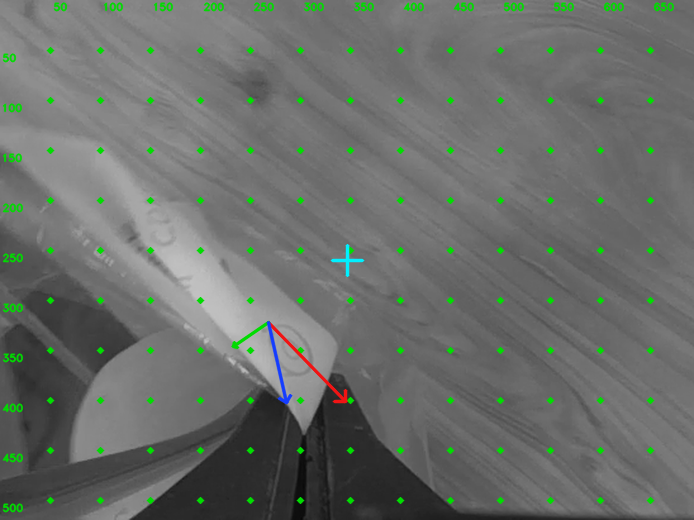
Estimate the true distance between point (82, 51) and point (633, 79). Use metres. 0.233
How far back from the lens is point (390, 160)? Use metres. 0.301
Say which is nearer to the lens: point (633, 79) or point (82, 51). point (633, 79)
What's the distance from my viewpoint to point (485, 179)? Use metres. 0.286
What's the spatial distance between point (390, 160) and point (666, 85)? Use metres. 0.094
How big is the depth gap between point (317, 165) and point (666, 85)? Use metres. 0.049
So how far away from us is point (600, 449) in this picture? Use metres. 0.267
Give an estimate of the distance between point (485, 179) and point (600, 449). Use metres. 0.098
